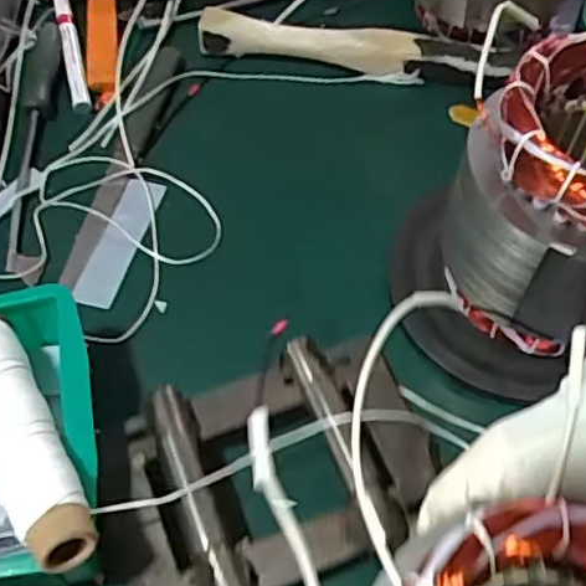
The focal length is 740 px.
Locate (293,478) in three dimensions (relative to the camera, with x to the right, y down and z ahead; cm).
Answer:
(0.0, 12.1, 47.4)

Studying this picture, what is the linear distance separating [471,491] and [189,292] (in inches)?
11.62

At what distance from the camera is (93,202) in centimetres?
59.4

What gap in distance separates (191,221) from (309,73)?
195 mm

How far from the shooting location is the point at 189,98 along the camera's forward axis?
0.669 m

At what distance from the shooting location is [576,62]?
43.5 centimetres

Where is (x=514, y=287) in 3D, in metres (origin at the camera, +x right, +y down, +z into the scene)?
(0.135, -0.003, 0.444)

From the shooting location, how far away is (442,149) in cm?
62.1

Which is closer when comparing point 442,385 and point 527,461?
point 527,461

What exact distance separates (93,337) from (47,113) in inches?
8.61

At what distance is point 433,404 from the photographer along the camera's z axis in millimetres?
504

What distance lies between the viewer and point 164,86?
0.662m

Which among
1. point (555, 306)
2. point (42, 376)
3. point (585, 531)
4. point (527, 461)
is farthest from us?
point (42, 376)

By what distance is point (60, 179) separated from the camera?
0.614 m

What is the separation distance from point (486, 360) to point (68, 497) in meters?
0.291

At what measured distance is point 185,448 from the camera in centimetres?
43.5

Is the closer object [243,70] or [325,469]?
[325,469]

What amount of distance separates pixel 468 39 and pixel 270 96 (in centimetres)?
18.7

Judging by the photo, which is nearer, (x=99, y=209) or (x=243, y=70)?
(x=99, y=209)

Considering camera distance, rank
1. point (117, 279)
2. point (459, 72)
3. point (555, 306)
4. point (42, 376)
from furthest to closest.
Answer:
point (459, 72), point (117, 279), point (42, 376), point (555, 306)

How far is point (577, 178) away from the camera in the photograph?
15.06 inches

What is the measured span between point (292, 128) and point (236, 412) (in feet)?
0.961

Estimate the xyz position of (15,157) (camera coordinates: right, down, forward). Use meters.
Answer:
(-0.223, -0.109, 0.616)
